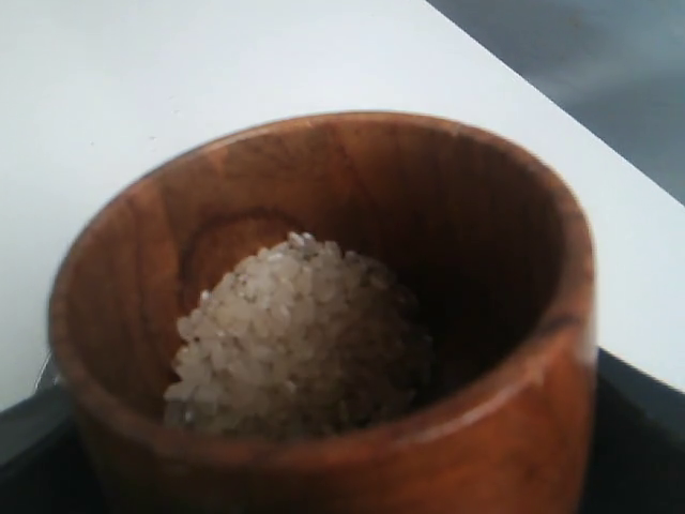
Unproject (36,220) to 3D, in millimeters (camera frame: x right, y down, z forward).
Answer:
(-174, -9, 305)

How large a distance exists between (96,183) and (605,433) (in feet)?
1.025

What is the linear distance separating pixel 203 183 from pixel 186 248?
14 millimetres

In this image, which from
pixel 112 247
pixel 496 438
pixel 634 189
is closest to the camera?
pixel 496 438

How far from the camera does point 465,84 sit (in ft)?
1.335

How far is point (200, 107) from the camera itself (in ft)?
1.195

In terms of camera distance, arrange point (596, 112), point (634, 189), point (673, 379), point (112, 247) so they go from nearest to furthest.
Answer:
point (112, 247)
point (673, 379)
point (634, 189)
point (596, 112)

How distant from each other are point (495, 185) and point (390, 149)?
0.91 inches

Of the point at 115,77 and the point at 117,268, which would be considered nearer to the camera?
the point at 117,268

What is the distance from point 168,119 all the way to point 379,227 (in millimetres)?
280

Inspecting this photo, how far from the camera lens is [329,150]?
11.0 centimetres

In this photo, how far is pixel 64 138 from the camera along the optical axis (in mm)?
339

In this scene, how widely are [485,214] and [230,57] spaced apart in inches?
13.43

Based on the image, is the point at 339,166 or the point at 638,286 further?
the point at 638,286

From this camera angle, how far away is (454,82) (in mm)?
406

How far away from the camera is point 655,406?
2.87 inches

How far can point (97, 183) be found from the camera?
0.322 m

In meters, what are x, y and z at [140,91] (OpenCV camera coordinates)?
(-0.139, -0.100, 0.367)

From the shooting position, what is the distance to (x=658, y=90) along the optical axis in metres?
0.539

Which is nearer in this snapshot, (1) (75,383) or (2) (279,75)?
(1) (75,383)

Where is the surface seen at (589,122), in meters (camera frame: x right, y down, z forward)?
(0.284, -0.130, 0.611)

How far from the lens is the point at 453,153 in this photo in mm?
99

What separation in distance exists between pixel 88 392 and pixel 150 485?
0.014 metres
